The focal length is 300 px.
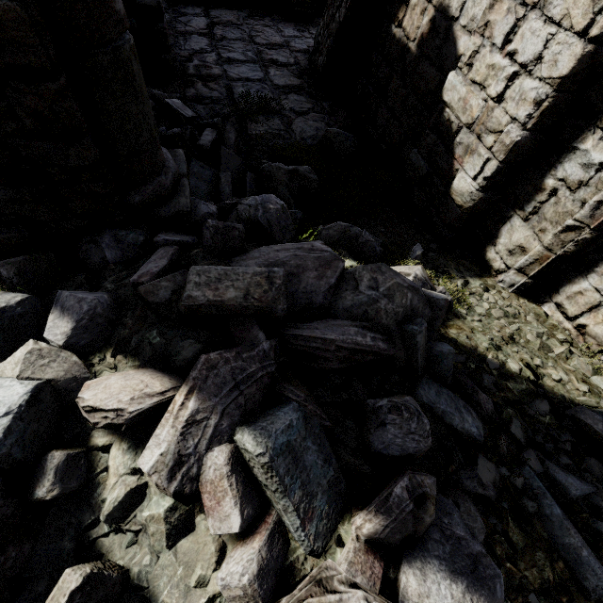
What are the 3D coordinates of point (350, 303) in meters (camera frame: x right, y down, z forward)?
(0.38, 0.02, 2.30)

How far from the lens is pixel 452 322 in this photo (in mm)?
3176

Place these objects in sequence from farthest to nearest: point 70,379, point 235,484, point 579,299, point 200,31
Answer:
point 200,31, point 579,299, point 70,379, point 235,484

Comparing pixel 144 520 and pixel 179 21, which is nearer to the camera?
pixel 144 520

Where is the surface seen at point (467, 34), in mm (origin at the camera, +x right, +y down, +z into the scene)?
(2008, -3225, 3641)

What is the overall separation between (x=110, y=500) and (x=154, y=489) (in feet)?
0.73

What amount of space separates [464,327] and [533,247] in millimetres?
1198

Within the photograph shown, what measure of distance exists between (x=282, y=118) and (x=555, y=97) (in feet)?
15.5

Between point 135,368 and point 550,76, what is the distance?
3.98 metres

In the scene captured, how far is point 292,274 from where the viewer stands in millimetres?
2303

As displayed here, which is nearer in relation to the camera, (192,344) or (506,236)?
(192,344)

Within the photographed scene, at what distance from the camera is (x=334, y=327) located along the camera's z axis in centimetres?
207

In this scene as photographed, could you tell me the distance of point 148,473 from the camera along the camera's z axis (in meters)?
1.49

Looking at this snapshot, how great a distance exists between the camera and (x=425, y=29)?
13.9 ft

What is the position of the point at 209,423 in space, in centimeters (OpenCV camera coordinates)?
(-47, 63, 155)

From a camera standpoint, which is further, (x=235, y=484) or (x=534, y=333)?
(x=534, y=333)

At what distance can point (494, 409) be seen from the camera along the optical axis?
2500mm

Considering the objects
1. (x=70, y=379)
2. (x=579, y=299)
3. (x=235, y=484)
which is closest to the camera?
(x=235, y=484)

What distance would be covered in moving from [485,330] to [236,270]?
269 cm

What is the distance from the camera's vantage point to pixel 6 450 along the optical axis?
54.8 inches

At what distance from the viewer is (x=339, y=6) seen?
5504 mm

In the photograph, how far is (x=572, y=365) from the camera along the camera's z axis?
3.01 m

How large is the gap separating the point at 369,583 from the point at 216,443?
3.24 feet
